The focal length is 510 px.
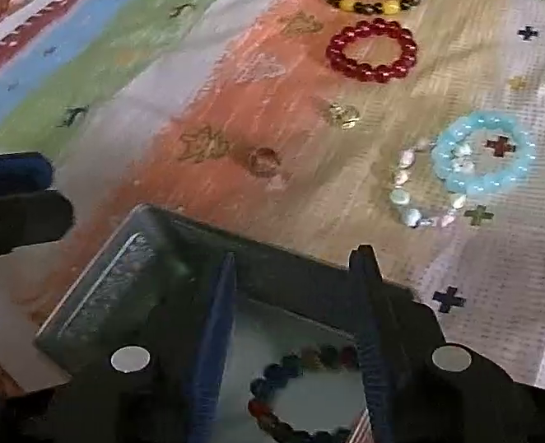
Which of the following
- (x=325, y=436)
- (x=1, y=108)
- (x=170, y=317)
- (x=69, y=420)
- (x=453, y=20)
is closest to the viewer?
(x=69, y=420)

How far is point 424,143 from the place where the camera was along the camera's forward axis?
0.307m

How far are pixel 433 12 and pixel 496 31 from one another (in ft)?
0.193

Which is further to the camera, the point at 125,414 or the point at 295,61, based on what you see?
the point at 295,61

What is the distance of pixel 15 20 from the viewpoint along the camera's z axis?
587mm

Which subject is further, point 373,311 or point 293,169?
point 293,169

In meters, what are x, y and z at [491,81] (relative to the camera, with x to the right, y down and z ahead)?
(0.155, -0.096, 0.324)

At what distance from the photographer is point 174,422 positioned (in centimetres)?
7.3

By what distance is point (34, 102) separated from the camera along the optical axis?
449 millimetres

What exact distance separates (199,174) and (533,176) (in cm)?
21.5

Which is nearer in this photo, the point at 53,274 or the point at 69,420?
the point at 69,420

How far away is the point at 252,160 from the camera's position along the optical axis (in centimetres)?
33.7

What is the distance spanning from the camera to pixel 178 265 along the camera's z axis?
264 mm

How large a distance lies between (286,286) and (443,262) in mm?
88

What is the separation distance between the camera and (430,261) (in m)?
0.258

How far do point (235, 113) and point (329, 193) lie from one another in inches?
4.31

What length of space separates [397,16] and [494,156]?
173 millimetres

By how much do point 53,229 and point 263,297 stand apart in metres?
0.120

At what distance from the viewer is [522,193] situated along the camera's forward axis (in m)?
0.265

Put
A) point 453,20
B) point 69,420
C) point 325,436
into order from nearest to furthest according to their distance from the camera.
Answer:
point 69,420 → point 325,436 → point 453,20

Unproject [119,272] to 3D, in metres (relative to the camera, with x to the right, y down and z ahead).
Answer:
(-0.074, 0.026, 0.237)

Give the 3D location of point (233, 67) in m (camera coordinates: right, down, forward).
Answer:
(-0.033, -0.125, 0.399)

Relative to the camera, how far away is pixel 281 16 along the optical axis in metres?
0.428
